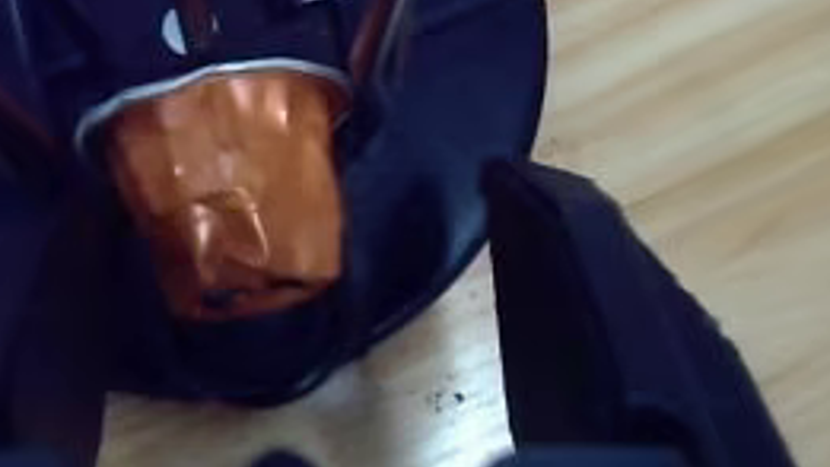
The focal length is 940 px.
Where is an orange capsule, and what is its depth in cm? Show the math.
Location: (224, 189)
Opposite edges: (206, 69), (234, 318)
Apparent span = sqrt((234 - 206)^2 + (318 - 69)^2) = 251 px
Real span: about 3.0 cm
Distance from the camera = focal length * real span / apparent span = 940 * 3.0 / 251 = 11.2 cm
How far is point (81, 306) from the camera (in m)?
0.103
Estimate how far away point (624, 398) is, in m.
0.072
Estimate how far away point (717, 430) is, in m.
0.070
